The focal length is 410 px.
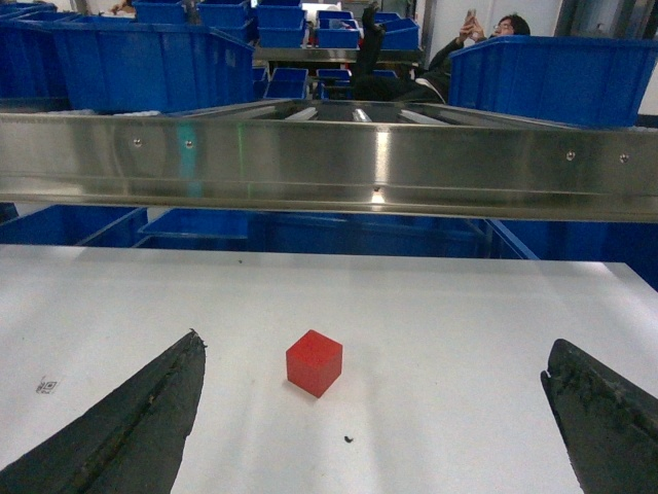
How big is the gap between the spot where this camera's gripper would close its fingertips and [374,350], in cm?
30.3

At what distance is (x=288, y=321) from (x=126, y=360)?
0.155 metres

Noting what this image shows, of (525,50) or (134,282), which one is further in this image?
(525,50)

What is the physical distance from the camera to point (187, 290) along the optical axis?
47.3 centimetres

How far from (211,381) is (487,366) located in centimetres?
25.0

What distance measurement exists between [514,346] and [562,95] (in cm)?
71.1

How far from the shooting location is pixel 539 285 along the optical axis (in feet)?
1.656

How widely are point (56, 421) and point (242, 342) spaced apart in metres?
0.158

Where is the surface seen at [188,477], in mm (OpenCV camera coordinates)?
(-104, 153, 284)

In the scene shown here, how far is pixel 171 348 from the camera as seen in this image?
9.0cm

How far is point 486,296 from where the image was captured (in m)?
0.481

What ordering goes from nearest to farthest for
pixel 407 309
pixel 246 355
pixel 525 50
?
1. pixel 246 355
2. pixel 407 309
3. pixel 525 50

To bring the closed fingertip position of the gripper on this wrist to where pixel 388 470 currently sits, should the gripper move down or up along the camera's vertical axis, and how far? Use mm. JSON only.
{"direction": "down", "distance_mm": 130}

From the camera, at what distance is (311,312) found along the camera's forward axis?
0.443 meters

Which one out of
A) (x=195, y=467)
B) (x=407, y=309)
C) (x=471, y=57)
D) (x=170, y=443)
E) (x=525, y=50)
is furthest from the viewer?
(x=471, y=57)

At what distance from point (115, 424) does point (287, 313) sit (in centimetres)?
37.3

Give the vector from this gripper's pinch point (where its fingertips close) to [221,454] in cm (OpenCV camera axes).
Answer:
(-9.5, 12.1, 19.8)

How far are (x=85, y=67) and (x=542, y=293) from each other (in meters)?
0.983

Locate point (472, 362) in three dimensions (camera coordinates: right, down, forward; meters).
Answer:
(0.125, 0.100, 0.387)

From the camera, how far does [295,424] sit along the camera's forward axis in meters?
0.322

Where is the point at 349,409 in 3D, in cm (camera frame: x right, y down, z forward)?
(0.8, 12.4, 33.6)

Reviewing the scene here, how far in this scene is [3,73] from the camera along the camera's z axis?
2.762 feet

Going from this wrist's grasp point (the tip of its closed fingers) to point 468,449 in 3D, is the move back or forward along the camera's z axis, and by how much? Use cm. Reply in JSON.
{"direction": "forward", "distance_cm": 20.8}

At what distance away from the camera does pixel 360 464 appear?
296 mm

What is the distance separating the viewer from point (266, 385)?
354mm

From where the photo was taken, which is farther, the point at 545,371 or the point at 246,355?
the point at 246,355

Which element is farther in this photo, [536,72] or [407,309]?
[536,72]
